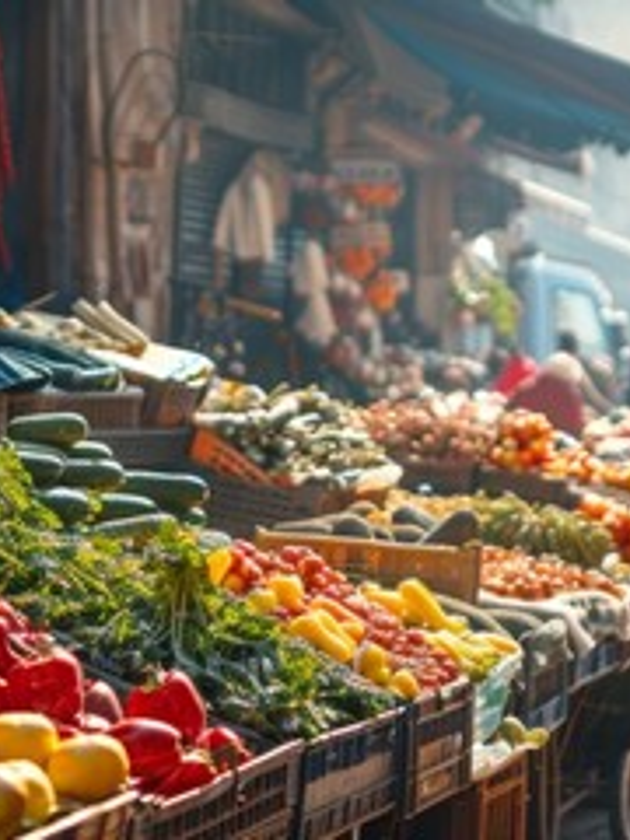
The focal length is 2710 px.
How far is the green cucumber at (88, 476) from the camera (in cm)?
1007.8
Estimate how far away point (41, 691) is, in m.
6.21
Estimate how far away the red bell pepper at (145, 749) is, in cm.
599.2
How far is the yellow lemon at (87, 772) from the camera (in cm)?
558.2
